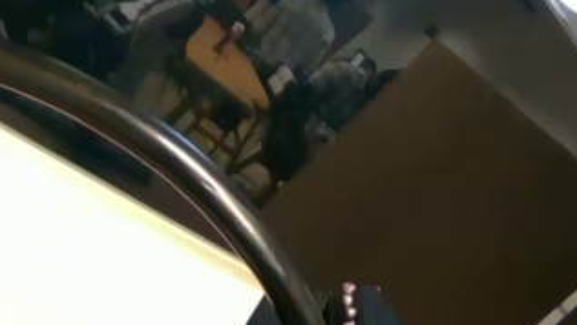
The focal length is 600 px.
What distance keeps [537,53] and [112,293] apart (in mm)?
577

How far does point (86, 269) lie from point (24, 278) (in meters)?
0.055

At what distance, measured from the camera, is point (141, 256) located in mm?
645

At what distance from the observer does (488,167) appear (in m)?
0.803

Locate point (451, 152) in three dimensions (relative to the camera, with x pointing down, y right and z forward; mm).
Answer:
(-14, 218, 783)

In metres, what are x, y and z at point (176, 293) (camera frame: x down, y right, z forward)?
(0.138, -0.119, 0.656)

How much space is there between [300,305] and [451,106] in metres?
0.711

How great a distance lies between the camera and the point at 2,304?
57.8cm

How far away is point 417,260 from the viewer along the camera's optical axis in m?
0.840

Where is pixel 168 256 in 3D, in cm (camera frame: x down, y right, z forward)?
(10.2, -13.0, 67.2)

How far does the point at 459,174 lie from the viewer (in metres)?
0.800

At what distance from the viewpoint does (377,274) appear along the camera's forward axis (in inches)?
32.71

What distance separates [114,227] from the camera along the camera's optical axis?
63.8cm

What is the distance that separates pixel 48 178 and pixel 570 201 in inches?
27.80

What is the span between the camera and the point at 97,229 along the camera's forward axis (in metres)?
0.623

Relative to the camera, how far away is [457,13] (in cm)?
71.0
